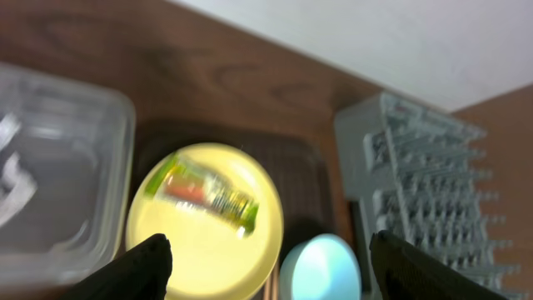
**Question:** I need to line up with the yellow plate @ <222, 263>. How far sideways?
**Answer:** Left 54 millimeters.

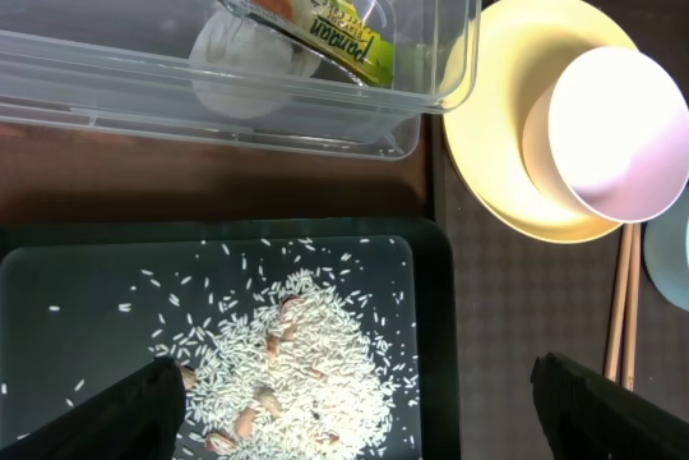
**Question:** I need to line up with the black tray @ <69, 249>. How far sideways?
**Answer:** Left 165 millimeters.

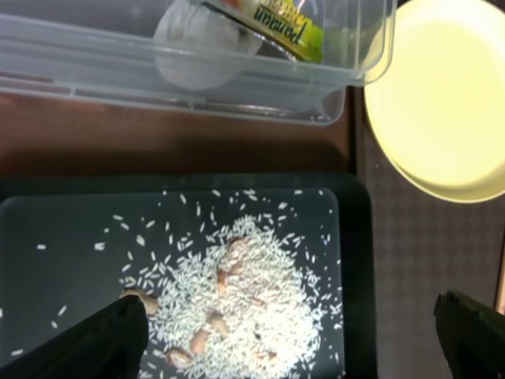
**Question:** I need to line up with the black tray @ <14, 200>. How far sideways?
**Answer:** Left 187 millimeters.

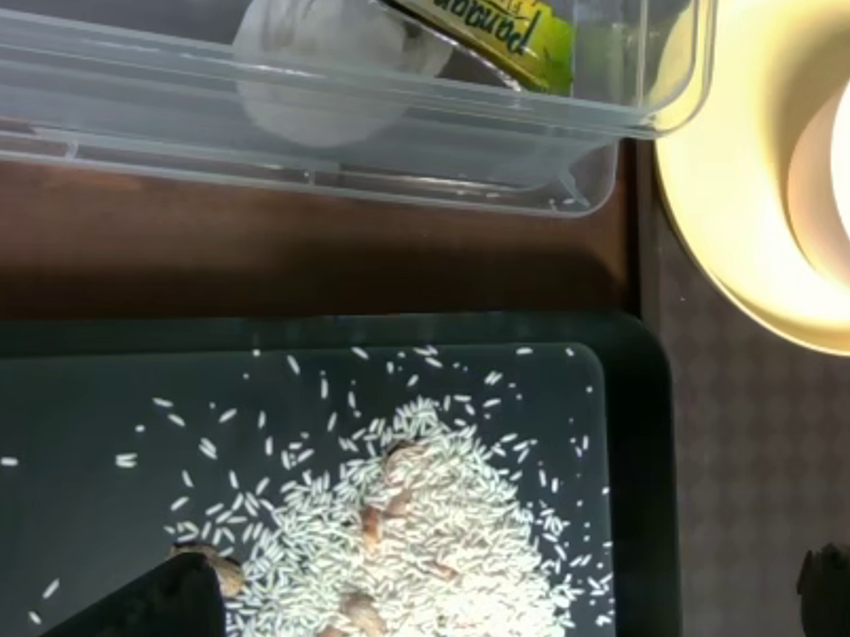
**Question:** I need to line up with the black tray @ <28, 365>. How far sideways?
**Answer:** Left 166 millimeters.

